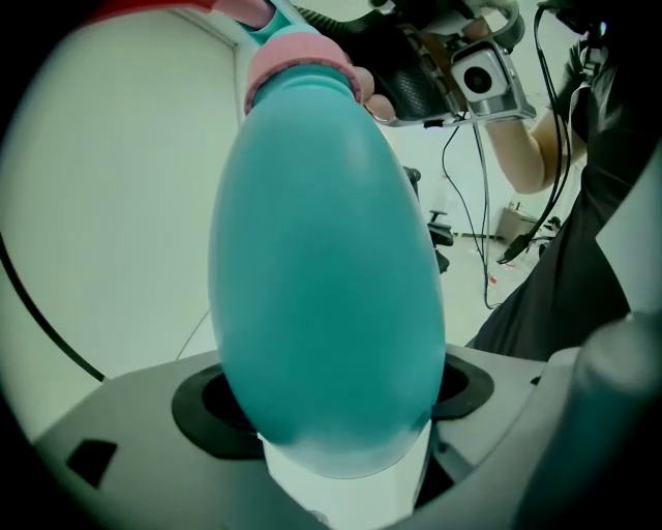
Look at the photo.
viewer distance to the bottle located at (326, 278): 64 millimetres.
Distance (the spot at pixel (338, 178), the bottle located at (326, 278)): 46 millimetres.
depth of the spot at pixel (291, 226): 65 millimetres.
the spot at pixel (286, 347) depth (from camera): 66 millimetres.
